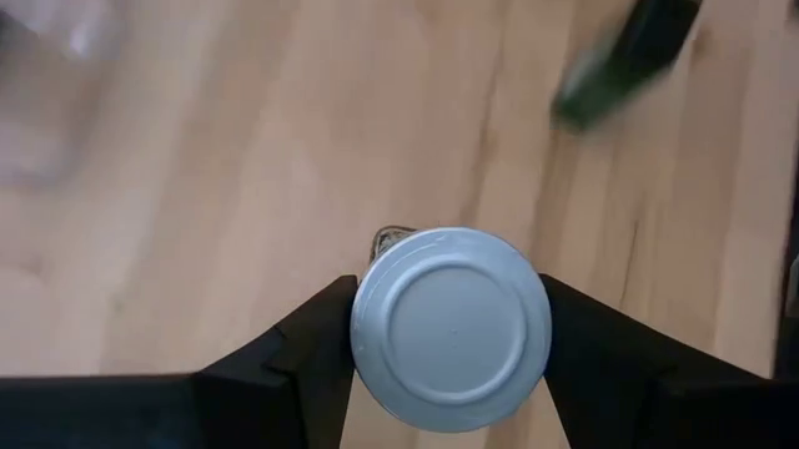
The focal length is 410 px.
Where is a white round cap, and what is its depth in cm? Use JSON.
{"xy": [451, 326], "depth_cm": 8.7}
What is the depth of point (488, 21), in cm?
28.6
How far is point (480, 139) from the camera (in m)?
0.274
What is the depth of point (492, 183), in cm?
27.1
